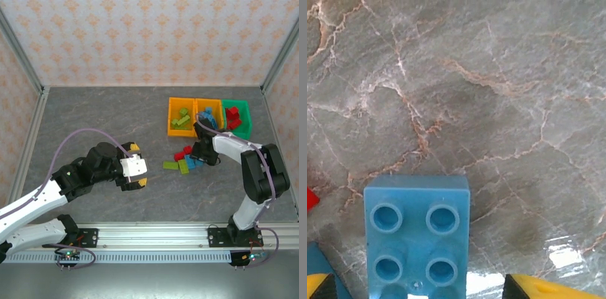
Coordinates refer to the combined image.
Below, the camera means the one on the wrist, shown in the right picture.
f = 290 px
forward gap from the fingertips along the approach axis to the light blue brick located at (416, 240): 0.2 inches
